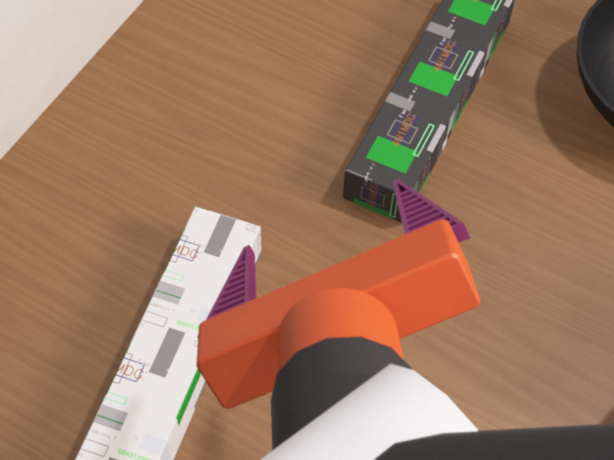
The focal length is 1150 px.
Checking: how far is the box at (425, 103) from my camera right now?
80.2 cm

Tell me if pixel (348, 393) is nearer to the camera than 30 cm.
no

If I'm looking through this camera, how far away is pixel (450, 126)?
81.6 cm

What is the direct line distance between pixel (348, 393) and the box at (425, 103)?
43.0 cm

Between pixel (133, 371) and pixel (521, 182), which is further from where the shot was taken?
pixel (521, 182)

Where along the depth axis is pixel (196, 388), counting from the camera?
70.4 cm

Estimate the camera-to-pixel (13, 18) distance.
74.8 cm

